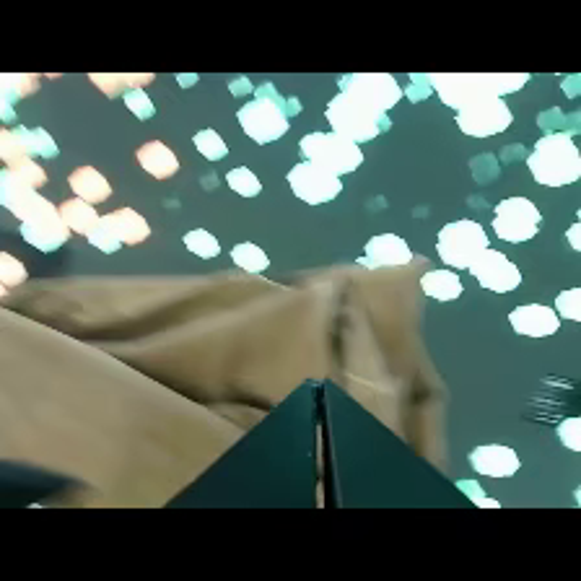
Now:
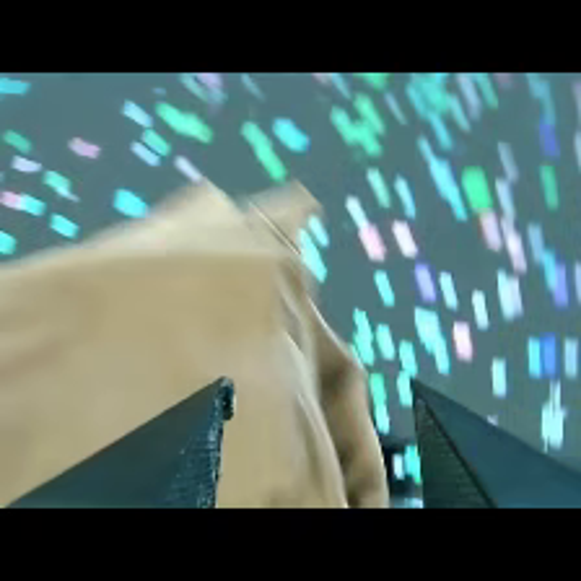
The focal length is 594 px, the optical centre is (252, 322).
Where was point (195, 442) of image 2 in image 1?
on the gripper
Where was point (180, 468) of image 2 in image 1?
on the gripper
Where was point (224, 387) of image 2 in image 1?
on the gripper
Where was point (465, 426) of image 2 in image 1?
on the gripper
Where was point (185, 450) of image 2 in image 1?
on the gripper
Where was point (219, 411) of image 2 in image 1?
on the gripper
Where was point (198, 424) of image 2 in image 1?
on the gripper
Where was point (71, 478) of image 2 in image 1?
on the gripper
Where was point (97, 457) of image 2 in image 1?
on the gripper
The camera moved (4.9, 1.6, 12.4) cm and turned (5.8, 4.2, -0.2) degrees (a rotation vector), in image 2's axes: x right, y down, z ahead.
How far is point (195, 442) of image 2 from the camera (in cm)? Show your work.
Match in image 1: it moves with the camera, so can't triangulate
Depth ≈ 13.0 cm
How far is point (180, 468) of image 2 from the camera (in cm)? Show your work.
Match in image 1: it moves with the camera, so can't triangulate
Depth ≈ 12.0 cm
